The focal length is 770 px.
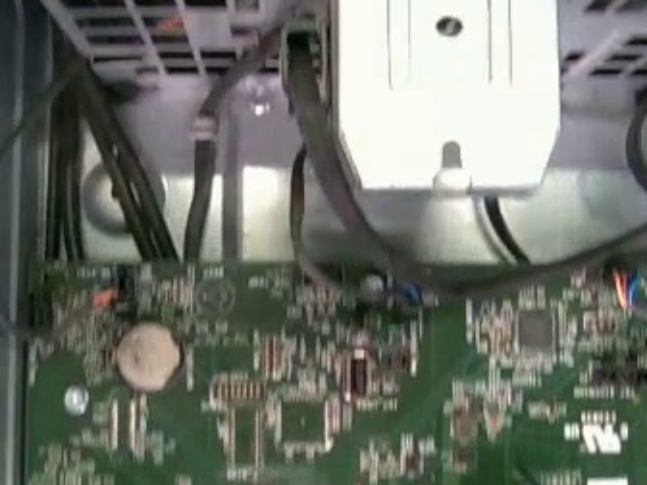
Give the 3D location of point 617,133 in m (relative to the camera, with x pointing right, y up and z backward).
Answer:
(0.100, 0.037, -0.270)

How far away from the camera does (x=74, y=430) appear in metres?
0.23

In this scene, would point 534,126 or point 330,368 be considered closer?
point 534,126

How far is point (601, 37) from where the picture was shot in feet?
0.74

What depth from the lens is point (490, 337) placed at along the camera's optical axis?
246mm

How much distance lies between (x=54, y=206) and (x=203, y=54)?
7.4 centimetres

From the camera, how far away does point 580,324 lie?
0.25 m

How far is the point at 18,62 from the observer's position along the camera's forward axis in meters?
0.24

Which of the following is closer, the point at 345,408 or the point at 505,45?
the point at 505,45

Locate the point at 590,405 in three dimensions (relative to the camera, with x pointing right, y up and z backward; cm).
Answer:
(8.4, -5.2, -24.5)

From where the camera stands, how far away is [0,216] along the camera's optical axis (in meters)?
0.22

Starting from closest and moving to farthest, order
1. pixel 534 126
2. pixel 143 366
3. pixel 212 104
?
pixel 534 126 → pixel 143 366 → pixel 212 104

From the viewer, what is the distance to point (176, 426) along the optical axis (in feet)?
0.78

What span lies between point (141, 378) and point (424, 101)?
0.12 m

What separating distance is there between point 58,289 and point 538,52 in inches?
6.23

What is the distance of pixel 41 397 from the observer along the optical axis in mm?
236

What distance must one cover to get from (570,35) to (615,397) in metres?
0.11

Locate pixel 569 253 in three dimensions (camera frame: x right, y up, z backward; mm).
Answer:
(83, -4, -263)

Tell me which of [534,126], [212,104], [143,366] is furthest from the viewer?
[212,104]

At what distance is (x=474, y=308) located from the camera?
0.809 feet

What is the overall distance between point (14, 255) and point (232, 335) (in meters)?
0.07

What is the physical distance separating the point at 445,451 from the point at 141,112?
153mm

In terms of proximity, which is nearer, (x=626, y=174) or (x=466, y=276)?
(x=466, y=276)
